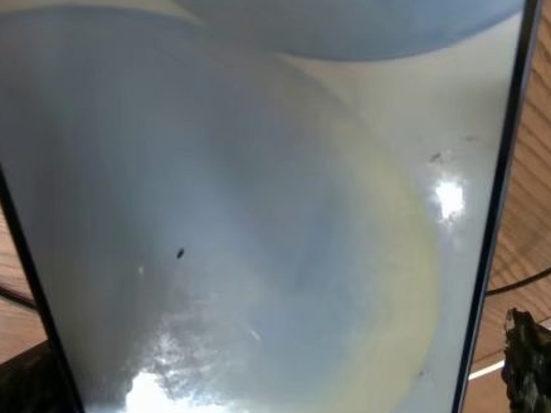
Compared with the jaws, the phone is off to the left.
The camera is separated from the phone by 2.7 inches.
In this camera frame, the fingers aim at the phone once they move up.
